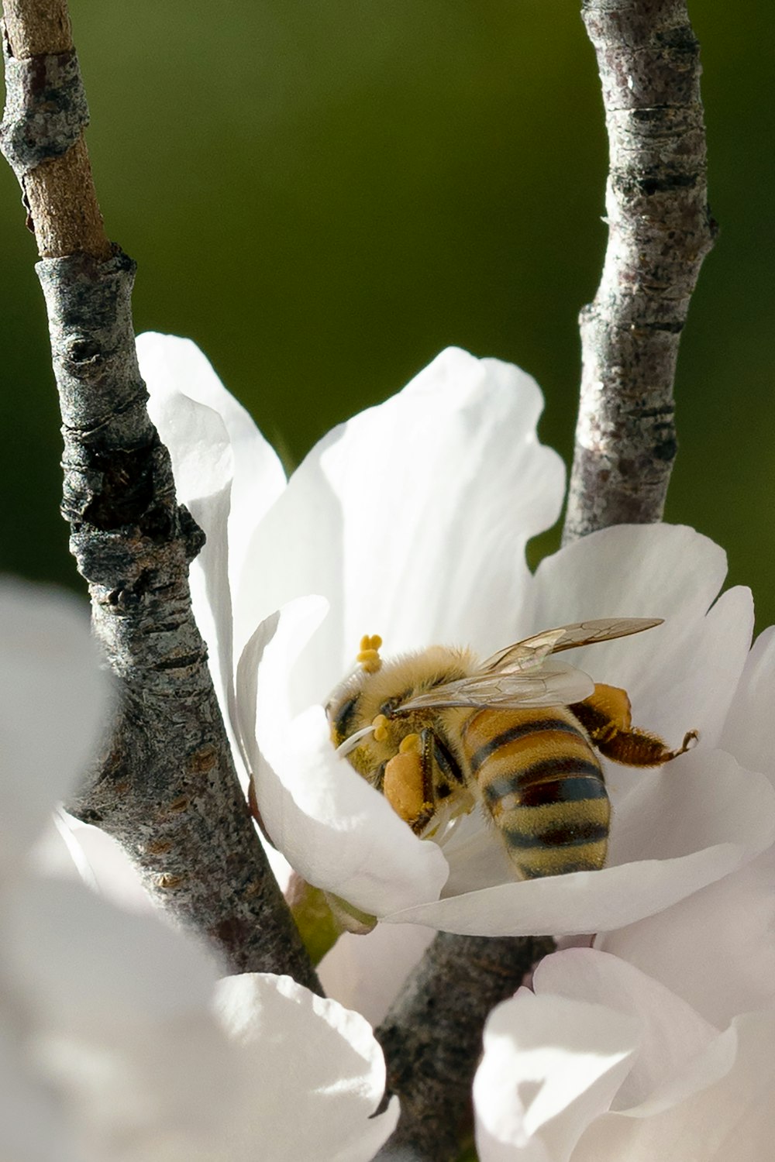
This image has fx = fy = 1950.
<question>So how far away from us is the honeybee in this picture? Roughly is fine.</question>
<answer>Roughly 3 inches.</answer>
<question>How far back from the lens is the point at (514, 732)? Roughly is fine.</question>
<answer>Roughly 3 inches.</answer>
<question>Tell me the distance between the camera and the point at (138, 768). Roughly is fine.</question>
<answer>Roughly 2 inches.</answer>
<question>How far apart, point to point, are the point at (184, 900) and the point at (19, 39)? Roughly is fine.</question>
<answer>Roughly 1 inch.</answer>
<question>How far from the camera would you say the point at (19, 39) is? Roughly is fine.</question>
<answer>Roughly 2 inches.</answer>
